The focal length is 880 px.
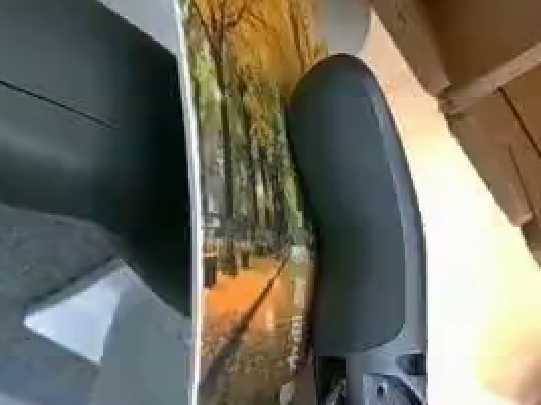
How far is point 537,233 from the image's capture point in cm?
14.0

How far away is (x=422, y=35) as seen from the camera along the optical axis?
13.1 centimetres

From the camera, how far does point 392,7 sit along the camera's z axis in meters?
0.125

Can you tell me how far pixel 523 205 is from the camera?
0.136m

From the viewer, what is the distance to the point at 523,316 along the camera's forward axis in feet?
1.135

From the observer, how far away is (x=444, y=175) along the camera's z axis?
0.280 metres

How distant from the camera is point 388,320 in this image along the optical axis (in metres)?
0.125
